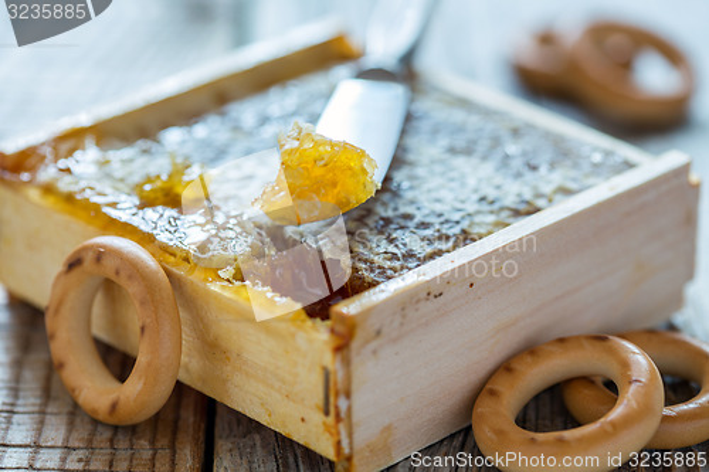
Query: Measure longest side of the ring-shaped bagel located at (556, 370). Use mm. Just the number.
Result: 57
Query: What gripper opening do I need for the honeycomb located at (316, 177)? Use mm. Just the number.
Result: 38
